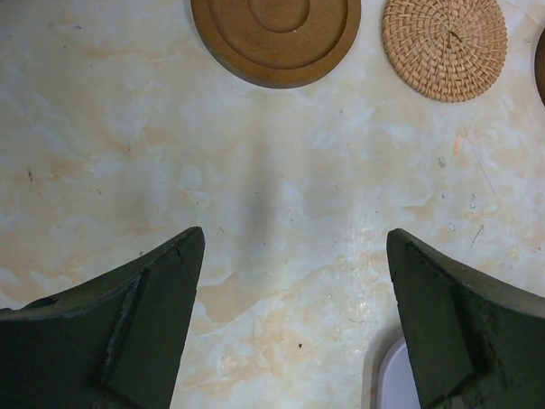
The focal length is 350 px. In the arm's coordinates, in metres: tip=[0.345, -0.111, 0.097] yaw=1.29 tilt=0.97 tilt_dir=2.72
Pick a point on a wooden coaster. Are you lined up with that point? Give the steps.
Wooden coaster: at (280, 30)
Where the gripper would land if lowered vertically: (272, 233)
Error right in the image ≈ 0.003 m
Error up in the image ≈ 0.131 m
Image right, in the arm's axes = (cos(yaw), sin(yaw)) = (cos(1.29), sin(1.29)) = (0.277, 0.961)
Image up, in the arm's axes = (-sin(yaw), cos(yaw)) = (-0.961, 0.277)
Move = error right × image right + error up × image up = 0.003 × (0.277, 0.961) + 0.131 × (-0.961, 0.277) = (-0.125, 0.039) m
New position = tip + move = (0.345, -0.111) + (-0.125, 0.039) = (0.220, -0.072) m
Distance to move = √((-0.125)² + 0.039²) = 0.131 m
Lined up (within 0.02 m)? 0.131 ≥ 0.02, so no
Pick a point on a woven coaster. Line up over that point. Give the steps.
Woven coaster: at (444, 24)
Where the gripper would land if lowered vertically: (272, 233)
Error right in the image ≈ 0.121 m
Error up in the image ≈ 0.146 m
Image right, in the arm's axes = (cos(yaw), sin(yaw)) = (cos(1.29), sin(1.29)) = (0.277, 0.961)
Image up, in the arm's axes = (-sin(yaw), cos(yaw)) = (-0.961, 0.277)
Move = error right × image right + error up × image up = 0.121 × (0.277, 0.961) + 0.146 × (-0.961, 0.277) = (-0.107, 0.157) m
New position = tip + move = (0.345, -0.111) + (-0.107, 0.157) = (0.238, 0.046) m
Distance to move = √((-0.107)² + 0.157²) = 0.190 m
Already lined up (within 0.02 m)? 0.190 ≥ 0.02, so no
